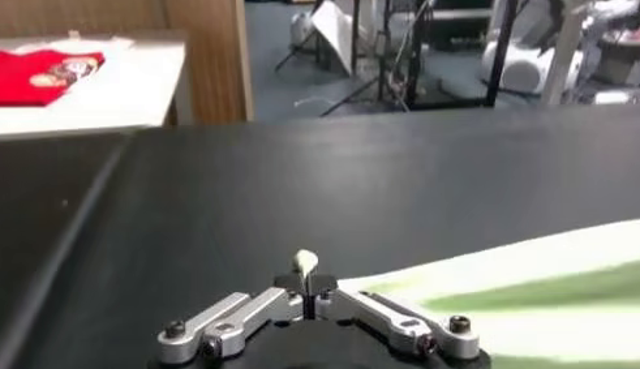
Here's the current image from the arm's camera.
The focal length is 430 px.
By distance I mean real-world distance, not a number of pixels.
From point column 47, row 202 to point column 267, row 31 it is 424.2 cm.
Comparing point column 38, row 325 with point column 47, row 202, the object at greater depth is point column 47, row 202.
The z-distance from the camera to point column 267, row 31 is 432.0 cm.
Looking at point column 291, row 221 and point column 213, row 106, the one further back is point column 213, row 106.
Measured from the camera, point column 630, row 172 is 45.1 cm away.
